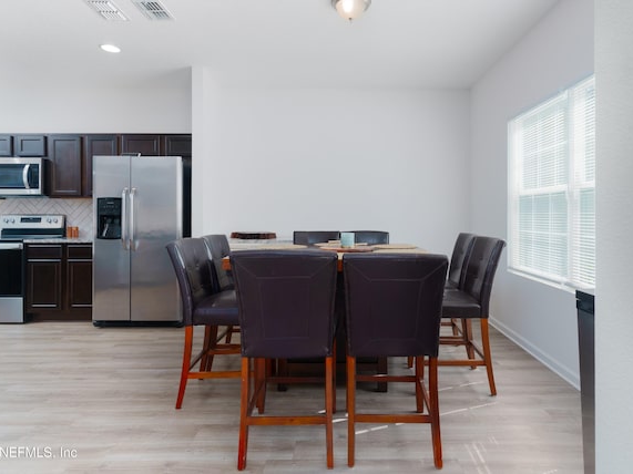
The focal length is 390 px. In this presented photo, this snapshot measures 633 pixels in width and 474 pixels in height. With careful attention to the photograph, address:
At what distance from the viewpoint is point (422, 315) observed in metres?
1.74

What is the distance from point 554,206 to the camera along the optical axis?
3083mm

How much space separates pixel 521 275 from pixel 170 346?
3240mm

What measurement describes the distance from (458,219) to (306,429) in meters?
3.43

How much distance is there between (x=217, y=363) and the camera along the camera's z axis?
121 inches

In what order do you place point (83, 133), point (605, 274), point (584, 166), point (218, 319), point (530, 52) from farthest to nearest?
point (83, 133) > point (530, 52) > point (584, 166) > point (218, 319) > point (605, 274)

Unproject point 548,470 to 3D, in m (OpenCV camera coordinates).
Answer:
(1.03, 1.04, 1.75)

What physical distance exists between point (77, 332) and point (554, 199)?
4.55m

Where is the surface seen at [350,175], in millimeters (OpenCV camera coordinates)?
(413, -745, 4716)

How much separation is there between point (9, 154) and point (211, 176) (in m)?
2.30

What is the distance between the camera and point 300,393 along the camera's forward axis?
2.50 m

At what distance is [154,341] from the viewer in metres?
3.62

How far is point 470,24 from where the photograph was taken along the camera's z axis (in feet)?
10.5

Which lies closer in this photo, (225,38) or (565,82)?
(565,82)

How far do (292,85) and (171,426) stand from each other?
3.80 metres

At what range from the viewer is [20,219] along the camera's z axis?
4524 mm

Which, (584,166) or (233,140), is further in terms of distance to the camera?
(233,140)

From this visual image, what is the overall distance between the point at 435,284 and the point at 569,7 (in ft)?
7.96

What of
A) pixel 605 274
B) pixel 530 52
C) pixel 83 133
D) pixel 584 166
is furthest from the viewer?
pixel 83 133

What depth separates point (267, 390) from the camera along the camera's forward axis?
255cm

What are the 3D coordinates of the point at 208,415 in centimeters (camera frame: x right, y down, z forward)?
(-62, 103, 222)

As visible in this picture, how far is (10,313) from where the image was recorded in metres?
4.15

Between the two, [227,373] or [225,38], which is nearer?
[227,373]
